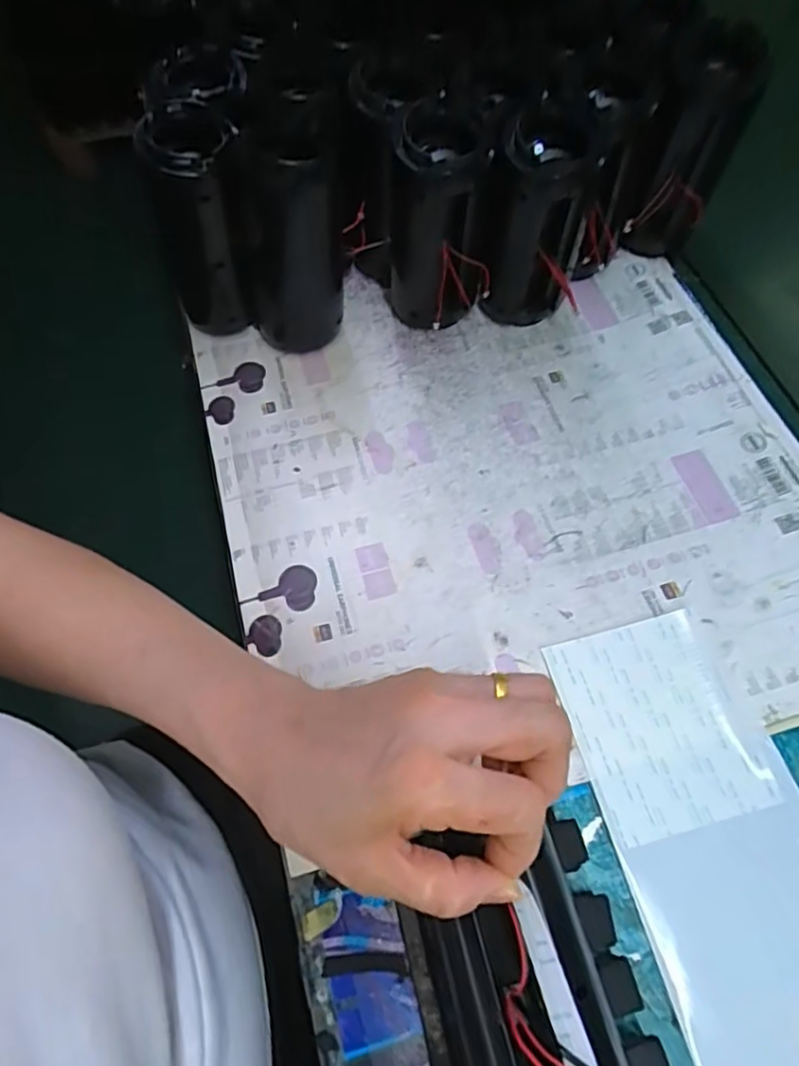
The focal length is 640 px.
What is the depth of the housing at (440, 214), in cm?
44.3
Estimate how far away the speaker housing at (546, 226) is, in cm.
44.1
